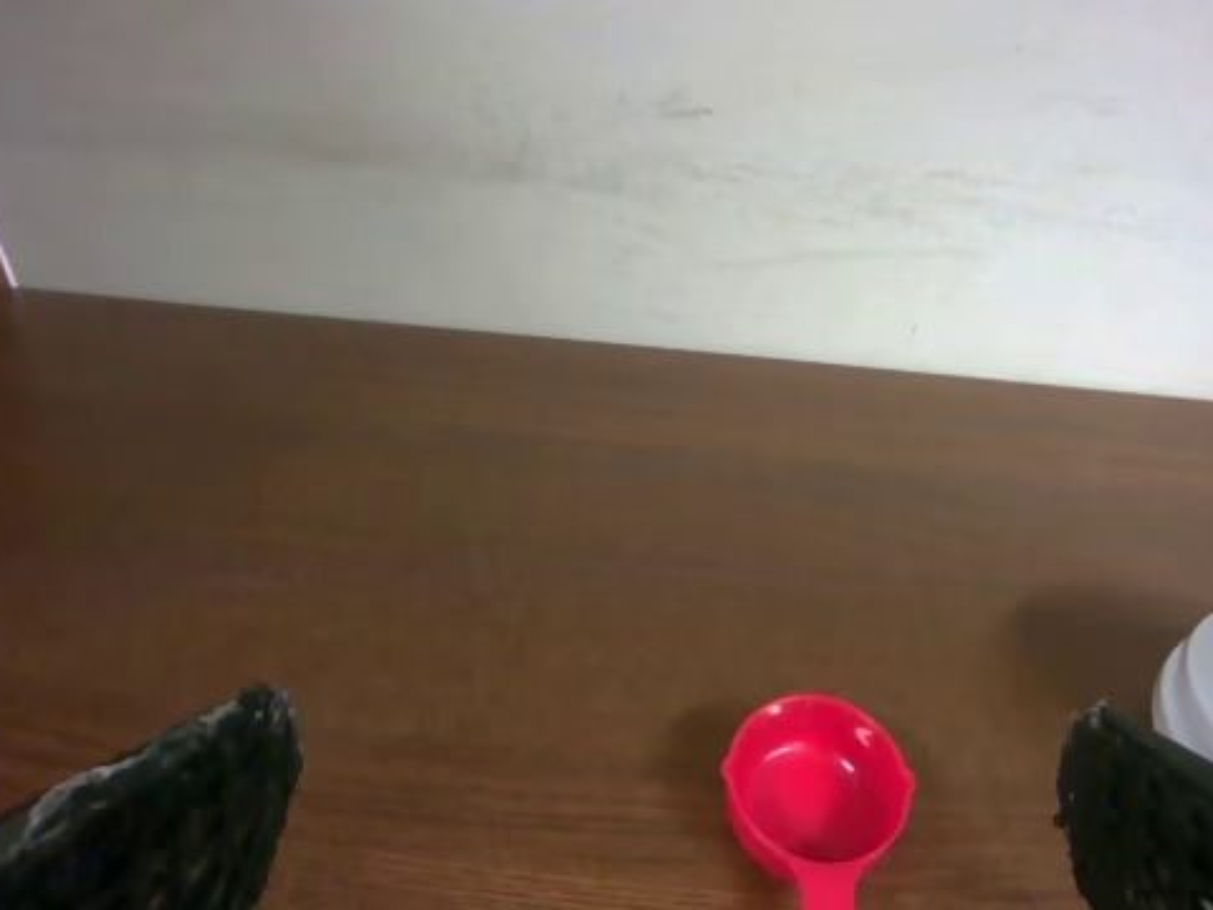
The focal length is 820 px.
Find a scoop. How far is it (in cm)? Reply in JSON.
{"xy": [820, 774], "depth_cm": 29.3}
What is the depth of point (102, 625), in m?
0.33
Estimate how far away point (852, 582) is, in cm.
39.6
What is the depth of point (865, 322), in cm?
61.9
